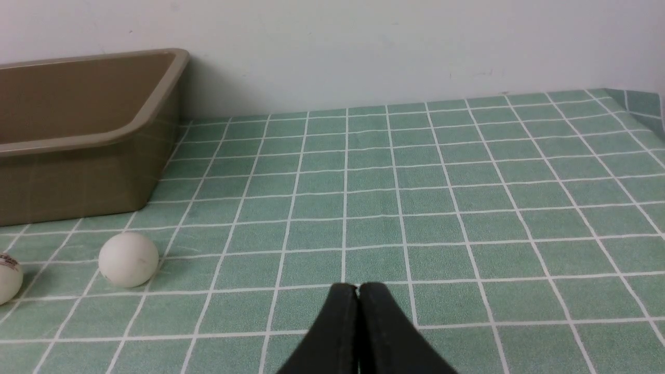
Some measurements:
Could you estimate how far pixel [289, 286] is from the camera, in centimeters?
The depth is 34.8 centimeters.

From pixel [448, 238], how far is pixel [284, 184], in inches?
~6.7 inches

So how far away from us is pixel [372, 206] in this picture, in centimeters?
About 42.2 centimeters from the camera.

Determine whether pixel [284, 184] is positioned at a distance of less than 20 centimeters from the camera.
no

